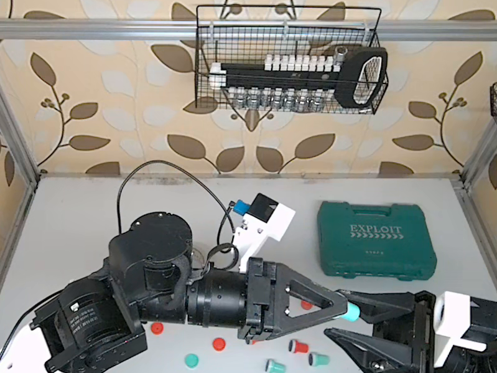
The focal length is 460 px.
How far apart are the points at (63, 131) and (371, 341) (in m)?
0.965
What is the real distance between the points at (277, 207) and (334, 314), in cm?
12.3
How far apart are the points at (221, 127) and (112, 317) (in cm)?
80.7
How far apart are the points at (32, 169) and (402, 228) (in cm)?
95.9
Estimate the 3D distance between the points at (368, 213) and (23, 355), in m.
0.893
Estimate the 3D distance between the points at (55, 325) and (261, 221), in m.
0.225
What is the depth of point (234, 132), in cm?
114.9
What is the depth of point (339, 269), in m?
0.996
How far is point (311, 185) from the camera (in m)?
1.218
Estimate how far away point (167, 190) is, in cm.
121.7
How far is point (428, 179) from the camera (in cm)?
122.2
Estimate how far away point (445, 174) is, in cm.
126.0
